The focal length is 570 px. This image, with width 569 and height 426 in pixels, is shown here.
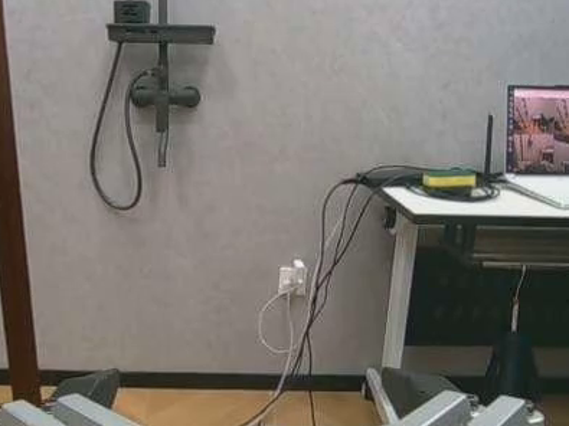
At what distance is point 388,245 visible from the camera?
1.75 meters

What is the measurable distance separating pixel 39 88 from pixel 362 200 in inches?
38.68

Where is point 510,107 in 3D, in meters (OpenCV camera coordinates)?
(0.564, -0.264, 1.513)

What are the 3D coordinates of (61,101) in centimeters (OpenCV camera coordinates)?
(-63.2, -31.8, 157.5)

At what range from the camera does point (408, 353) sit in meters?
1.87

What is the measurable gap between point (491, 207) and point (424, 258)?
0.33 metres

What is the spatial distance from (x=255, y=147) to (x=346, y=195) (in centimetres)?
30.3

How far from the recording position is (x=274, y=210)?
1.72 metres

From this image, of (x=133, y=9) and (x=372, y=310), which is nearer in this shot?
(x=133, y=9)

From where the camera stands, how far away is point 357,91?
1.66 metres

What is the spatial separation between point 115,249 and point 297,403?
751mm

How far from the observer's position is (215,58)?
5.241 ft

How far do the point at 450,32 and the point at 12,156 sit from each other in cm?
124.9

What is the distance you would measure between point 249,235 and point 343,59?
56.7 centimetres

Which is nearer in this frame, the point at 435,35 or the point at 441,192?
the point at 441,192

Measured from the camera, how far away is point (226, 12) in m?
1.57

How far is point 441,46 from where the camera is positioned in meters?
1.66

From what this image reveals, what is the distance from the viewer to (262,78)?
1.62 m

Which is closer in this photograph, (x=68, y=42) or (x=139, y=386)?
(x=68, y=42)

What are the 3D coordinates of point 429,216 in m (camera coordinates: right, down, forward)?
(0.300, 0.009, 1.222)

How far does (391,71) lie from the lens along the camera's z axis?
65.23 inches
